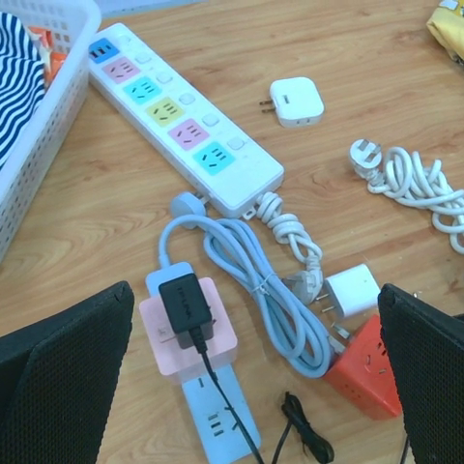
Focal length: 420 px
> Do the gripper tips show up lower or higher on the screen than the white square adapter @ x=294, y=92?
lower
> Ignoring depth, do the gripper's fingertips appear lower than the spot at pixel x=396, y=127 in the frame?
yes
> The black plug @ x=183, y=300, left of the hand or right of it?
left
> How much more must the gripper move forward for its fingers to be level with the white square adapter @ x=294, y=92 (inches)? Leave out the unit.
15.0
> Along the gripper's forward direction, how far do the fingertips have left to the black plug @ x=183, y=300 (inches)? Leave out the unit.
2.2
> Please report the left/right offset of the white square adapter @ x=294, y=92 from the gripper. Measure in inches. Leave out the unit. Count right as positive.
1.6
